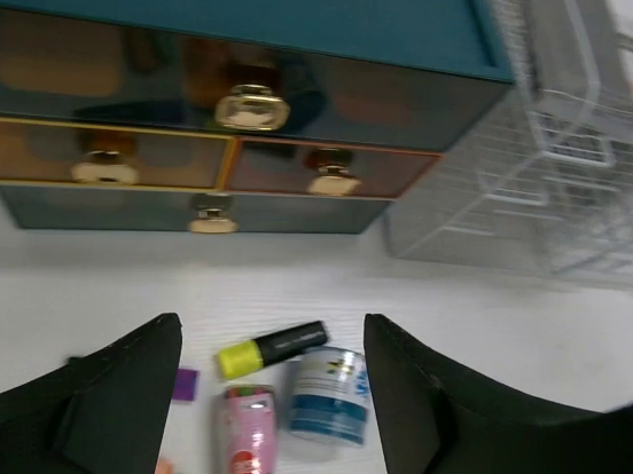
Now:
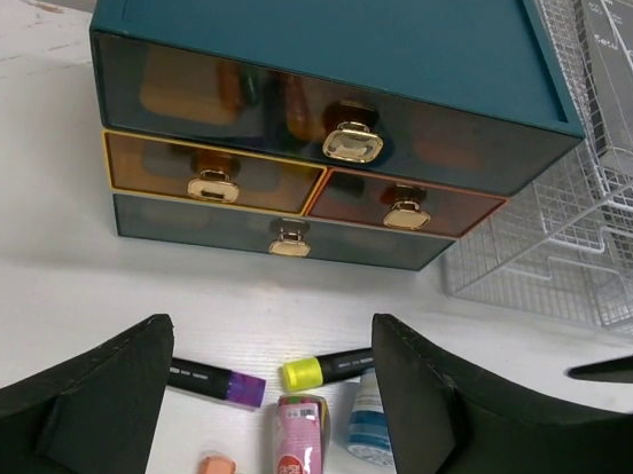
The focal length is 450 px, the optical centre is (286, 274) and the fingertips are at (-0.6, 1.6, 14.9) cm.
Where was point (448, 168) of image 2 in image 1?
[375, 126]
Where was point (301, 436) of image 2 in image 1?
[255, 430]
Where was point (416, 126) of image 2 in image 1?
[331, 82]
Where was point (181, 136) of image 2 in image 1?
[54, 116]
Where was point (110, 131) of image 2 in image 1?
out of view
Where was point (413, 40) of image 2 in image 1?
out of view
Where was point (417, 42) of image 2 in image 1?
out of view
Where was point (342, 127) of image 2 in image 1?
[238, 91]
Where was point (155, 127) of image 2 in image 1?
[18, 107]
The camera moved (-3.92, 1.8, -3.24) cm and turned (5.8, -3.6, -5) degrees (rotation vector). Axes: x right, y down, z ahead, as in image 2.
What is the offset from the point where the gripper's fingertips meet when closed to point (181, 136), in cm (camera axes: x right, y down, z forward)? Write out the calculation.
Match in image 1: (54, 116)
Lens distortion: small
Corrected for the turn = (54, 116) rotated by (-5.8, 3.6, 5) degrees = (107, 152)
Parallax in x = 107 - 181 = -74 px
Pixels from centre = 107 - 286 = -179 px
Depth = (focal length * move right - pixels from centre * move ahead) / parallax = (450 * (-3.92) - (-179) * (-3.24)) / (-74) = (-1764 - 579.96) / (-74) = -2343.96 / (-74) = 31.7 cm
Right of the camera = (x - centre x) * depth / focal length = (181 - 286) * 31.7 / 450 = -7.4 cm
Down from the camera = (y - centre y) * depth / focal length = (136 - 274) * 31.7 / 450 = -9.7 cm
Offset = (right, down, depth) - fingertips = (-7.4, -9.7, 31.7) - (-0.6, 1.6, 14.9) = (-6.8, -11.3, 16.8) cm
Between the fingers? no
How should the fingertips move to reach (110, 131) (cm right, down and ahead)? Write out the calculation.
Match in image 1: out of view, so can't triangulate
Estimated depth: about 30.1 cm
Right of the camera: about -11.9 cm
Down from the camera: about -9.7 cm
Offset = (right, down, depth) - fingertips = (-11.9, -9.7, 30.1) - (-0.6, 1.6, 14.9) = (-11.3, -11.3, 15.2) cm
Between the fingers? no
